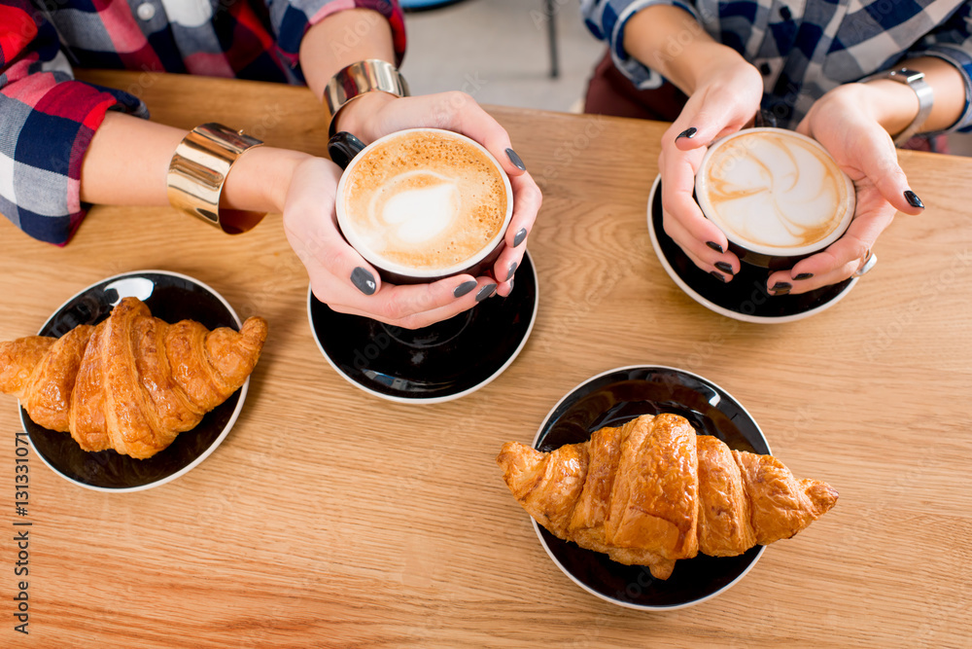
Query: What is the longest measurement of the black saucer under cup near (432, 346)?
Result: 13.2cm
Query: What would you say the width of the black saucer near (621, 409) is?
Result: 14.8cm
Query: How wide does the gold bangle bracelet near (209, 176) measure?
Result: 7.2cm
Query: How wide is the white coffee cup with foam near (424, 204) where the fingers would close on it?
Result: 10.0cm
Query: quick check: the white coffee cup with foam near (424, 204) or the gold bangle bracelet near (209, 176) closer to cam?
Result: the white coffee cup with foam
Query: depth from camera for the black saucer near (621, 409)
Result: 39.6cm
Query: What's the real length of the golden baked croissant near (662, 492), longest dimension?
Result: 17.8cm
